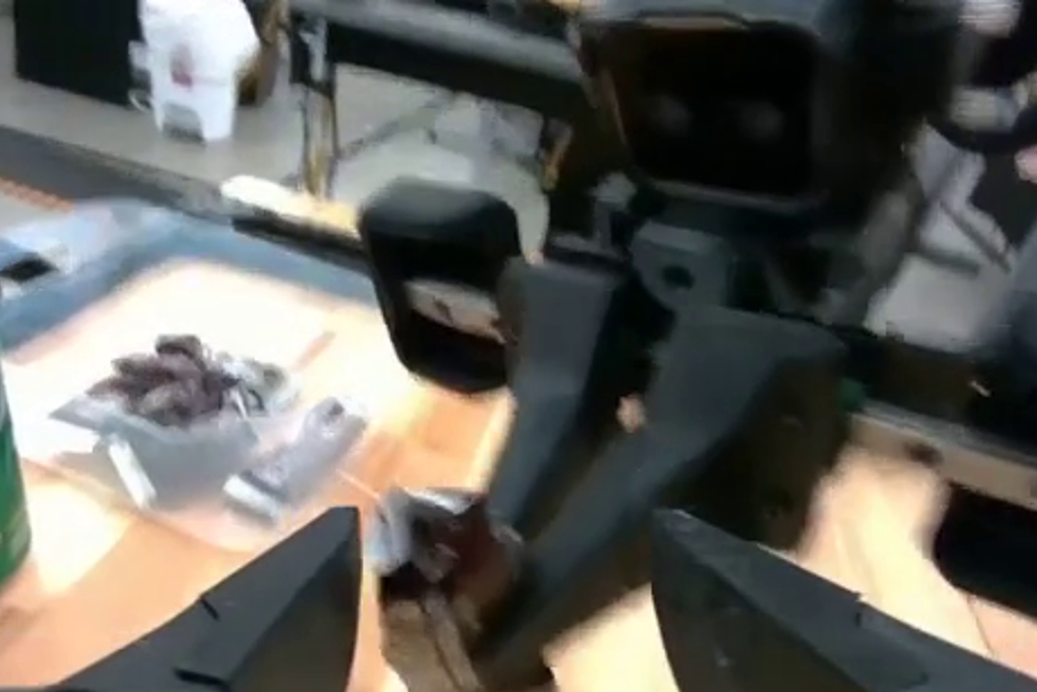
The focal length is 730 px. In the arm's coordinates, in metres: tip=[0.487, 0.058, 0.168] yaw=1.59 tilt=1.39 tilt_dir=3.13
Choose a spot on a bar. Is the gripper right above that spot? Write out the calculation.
Bar: at (440, 548)
Spot straight below the gripper: (495, 583)
Offset right in the picture ~ -0.010 m
Offset up in the picture ~ -0.002 m
Picture right, in the arm's axes = (cos(yaw), sin(yaw)) = (cos(1.59), sin(1.59)) = (-0.019, 1.000)
Picture up, in the arm's axes = (-sin(yaw), cos(yaw)) = (-1.000, -0.019)
Move = offset right * picture right + offset up * picture up = -0.010 * (-0.019, 1.000) + (-0.002) * (-1.000, -0.019) = (0.002, -0.010) m
Target = tip + move = (0.487, 0.058) + (0.002, -0.010) = (0.489, 0.048) m
Length of the move = sqrt(0.002**2 + (-0.010)**2) = 0.010 m
Lined up (within 0.02 m)? 0.010 < 0.02, so yes
